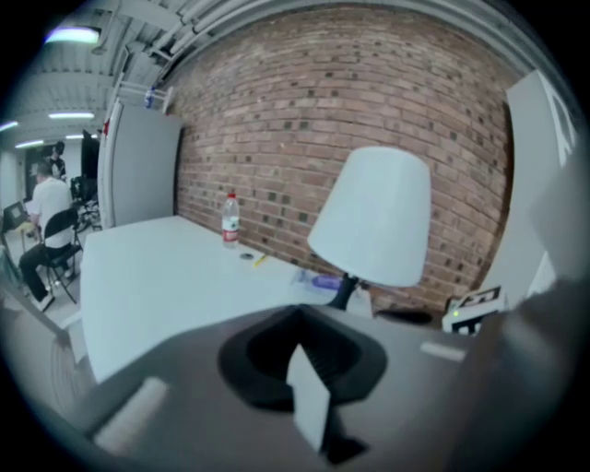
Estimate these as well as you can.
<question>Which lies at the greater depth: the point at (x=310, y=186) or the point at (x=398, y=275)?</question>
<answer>The farther one is the point at (x=310, y=186).</answer>
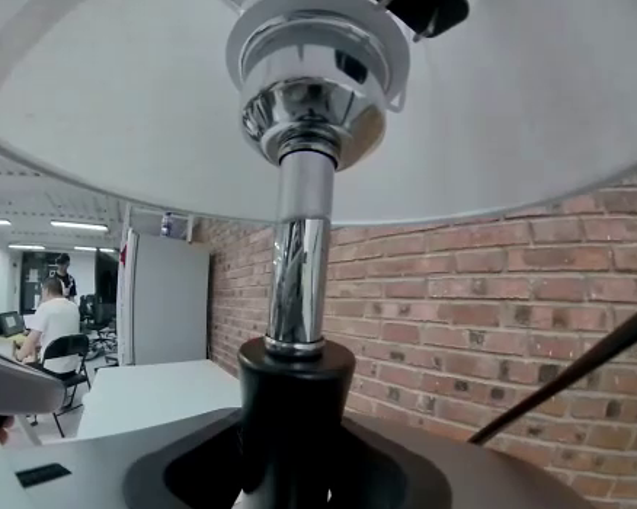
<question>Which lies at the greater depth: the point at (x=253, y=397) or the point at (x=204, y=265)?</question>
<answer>The farther one is the point at (x=204, y=265).</answer>
